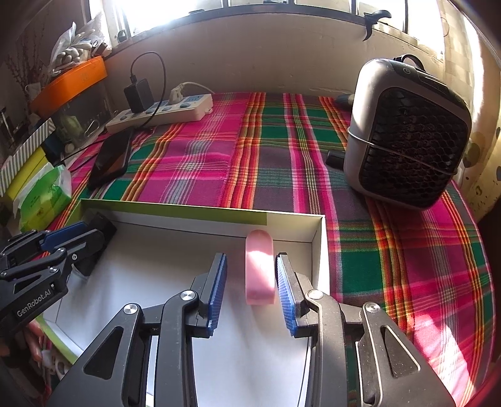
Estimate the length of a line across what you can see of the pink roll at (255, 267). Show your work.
True size ≈ 1.7 cm
Edges: (245, 267), (274, 267)
Size in the image = 274 - 245 = 29 px
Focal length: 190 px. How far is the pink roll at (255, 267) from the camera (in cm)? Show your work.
Depth = focal length × true size / size in the image = 190 × 1.7 / 29 = 11.1 cm
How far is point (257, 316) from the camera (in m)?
0.115
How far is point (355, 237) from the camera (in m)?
0.146
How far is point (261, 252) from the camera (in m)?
0.117
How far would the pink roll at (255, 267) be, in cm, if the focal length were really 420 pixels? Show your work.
Depth = focal length × true size / size in the image = 420 × 1.7 / 29 = 24.6 cm
